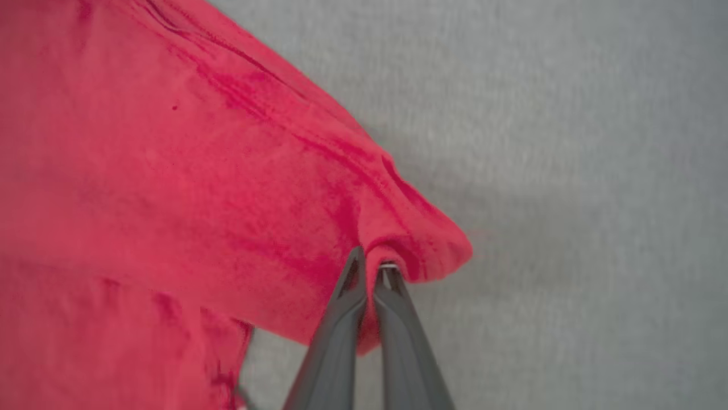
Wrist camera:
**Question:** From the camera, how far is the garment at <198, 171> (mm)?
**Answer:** Somewhere near 149 mm.

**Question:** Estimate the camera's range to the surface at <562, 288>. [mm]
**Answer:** I'd estimate 166 mm.

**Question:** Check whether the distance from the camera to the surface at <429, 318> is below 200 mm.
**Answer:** Yes.

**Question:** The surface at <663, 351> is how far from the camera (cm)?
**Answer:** Estimated at 17.1 cm.

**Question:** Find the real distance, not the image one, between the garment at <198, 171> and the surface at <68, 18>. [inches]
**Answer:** It's about 4.7 in.

